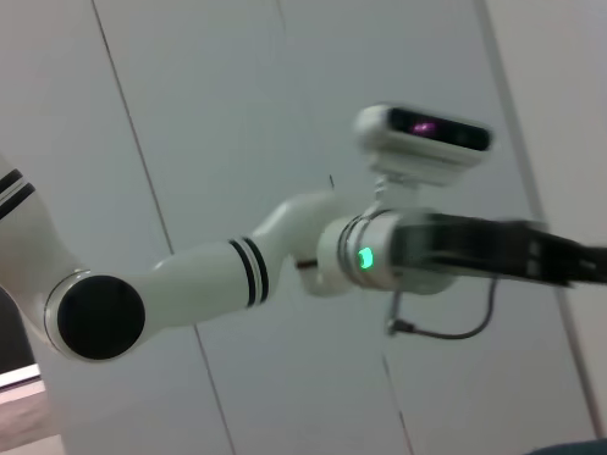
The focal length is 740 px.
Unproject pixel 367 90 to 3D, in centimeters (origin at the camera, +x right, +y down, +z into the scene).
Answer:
(12.3, -26.4, 144.5)

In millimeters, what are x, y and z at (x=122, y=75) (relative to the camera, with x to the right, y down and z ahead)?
(-357, -301, 1475)

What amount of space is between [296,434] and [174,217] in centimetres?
52.5

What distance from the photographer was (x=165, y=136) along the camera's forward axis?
1490mm

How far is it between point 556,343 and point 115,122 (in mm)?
988

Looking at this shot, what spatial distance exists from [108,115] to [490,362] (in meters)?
0.920

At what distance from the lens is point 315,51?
1442 millimetres

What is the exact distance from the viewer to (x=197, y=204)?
1.506 m

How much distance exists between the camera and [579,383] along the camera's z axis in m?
1.499

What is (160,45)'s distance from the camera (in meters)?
1.463

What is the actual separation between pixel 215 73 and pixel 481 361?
2.586 ft

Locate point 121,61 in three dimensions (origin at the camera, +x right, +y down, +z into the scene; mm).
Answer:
(-358, -326, 1471)

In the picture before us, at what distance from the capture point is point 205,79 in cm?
147.0

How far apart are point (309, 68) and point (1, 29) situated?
614mm

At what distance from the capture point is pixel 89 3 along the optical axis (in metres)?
1.466

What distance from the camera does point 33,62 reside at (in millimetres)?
1486

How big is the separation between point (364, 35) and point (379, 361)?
0.650 m

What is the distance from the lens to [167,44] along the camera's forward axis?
146.2cm
